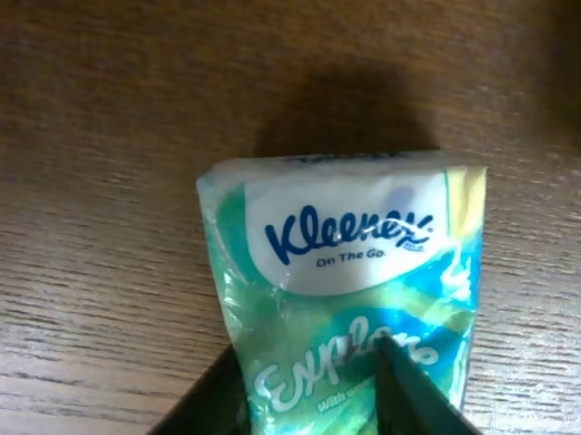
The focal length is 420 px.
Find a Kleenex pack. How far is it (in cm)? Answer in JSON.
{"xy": [346, 236], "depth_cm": 7.7}
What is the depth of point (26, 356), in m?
0.117
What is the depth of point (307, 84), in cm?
9.5
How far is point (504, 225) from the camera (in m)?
0.104
